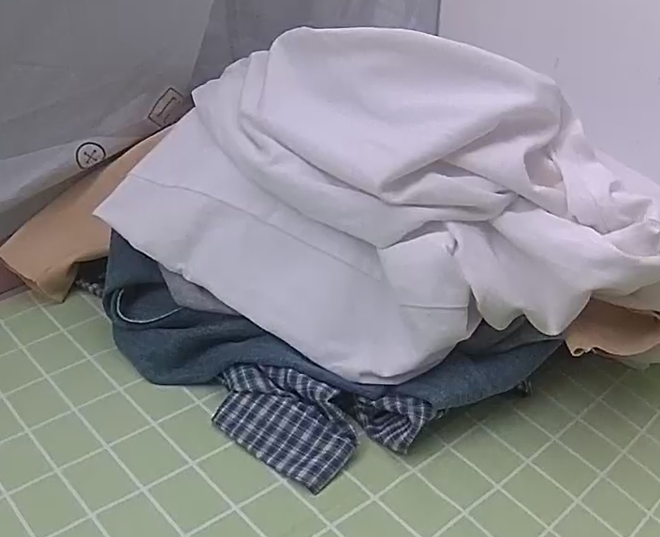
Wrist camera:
**What's the distance from my viewpoint to the spot at (186, 264)?
(a) 82.7cm
(b) 51.3cm
(c) 133.5cm
(d) 31.8cm**
b

**The spot at (331, 289) and the spot at (558, 108): distance?
(a) 21.7cm
(b) 40.3cm**
a

**From this vantage point, how far off is the spot at (406, 183)?
(a) 68.2cm
(b) 46.3cm**
b

